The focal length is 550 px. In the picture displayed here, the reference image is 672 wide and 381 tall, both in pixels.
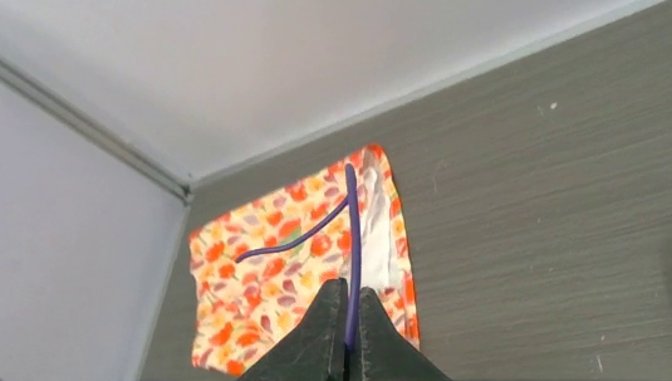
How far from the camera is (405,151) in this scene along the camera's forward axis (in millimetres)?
793

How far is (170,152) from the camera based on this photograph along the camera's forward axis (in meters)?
1.092

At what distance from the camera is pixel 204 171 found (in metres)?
1.127

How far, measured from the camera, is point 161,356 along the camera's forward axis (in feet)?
2.909

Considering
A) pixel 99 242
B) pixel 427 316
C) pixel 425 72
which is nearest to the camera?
pixel 427 316

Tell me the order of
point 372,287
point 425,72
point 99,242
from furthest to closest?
point 99,242 > point 425,72 > point 372,287

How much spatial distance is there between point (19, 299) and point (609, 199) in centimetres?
85.8

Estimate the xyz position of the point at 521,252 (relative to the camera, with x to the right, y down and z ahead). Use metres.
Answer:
(0.207, 0.069, 0.591)

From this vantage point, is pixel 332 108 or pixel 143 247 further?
pixel 143 247

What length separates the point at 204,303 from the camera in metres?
0.872

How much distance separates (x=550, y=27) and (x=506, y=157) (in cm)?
20.5

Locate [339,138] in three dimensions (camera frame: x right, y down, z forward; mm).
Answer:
(8, -83, 908)

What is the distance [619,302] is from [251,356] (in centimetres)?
45.9

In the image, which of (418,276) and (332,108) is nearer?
(418,276)

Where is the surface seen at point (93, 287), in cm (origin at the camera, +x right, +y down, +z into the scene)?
(-42.7, 17.2, 96.6)

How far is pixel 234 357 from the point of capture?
29.13 inches

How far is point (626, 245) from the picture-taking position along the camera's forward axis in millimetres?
523

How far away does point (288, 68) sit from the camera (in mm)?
872

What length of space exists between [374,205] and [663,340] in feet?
1.314

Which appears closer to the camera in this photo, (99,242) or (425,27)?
(425,27)

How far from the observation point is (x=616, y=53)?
659 millimetres

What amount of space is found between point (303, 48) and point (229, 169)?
0.336 m

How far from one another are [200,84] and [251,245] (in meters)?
0.284
